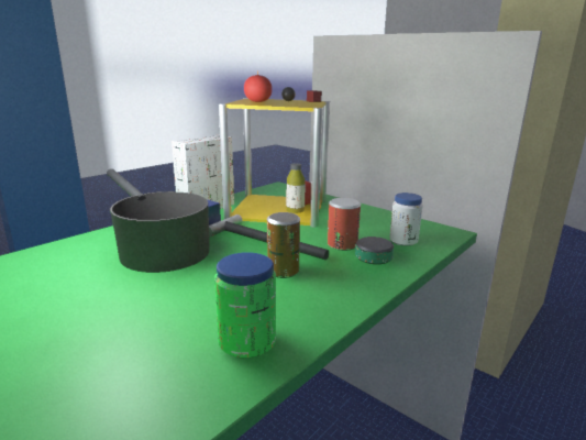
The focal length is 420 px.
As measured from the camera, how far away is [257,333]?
609mm

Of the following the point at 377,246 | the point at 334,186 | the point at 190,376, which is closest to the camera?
the point at 190,376

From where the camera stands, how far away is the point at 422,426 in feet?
5.355

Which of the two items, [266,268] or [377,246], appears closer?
[266,268]

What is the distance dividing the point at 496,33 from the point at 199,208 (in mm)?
920

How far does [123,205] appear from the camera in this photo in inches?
37.78

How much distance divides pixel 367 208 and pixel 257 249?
44.0 centimetres

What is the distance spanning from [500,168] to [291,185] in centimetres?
61.2

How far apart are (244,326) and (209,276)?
28.5cm

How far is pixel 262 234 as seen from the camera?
1.019 meters

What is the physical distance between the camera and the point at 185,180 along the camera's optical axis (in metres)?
1.151

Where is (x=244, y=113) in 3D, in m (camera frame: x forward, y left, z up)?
(1.279, 0.145, 0.320)

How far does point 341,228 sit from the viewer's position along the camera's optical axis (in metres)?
0.967

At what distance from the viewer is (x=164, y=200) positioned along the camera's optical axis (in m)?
1.023

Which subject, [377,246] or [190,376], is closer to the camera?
[190,376]

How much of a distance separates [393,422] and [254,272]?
136.2cm

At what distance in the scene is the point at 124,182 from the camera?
1042 mm

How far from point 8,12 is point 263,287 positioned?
6.626 feet

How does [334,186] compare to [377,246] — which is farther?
[334,186]

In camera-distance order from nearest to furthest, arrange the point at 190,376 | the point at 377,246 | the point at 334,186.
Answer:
1. the point at 190,376
2. the point at 377,246
3. the point at 334,186

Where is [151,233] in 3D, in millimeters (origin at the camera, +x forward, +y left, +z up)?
(845, 280, -27)

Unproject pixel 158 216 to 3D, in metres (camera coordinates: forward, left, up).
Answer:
(1.031, 0.323, 0.009)

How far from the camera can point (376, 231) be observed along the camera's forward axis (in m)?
1.106
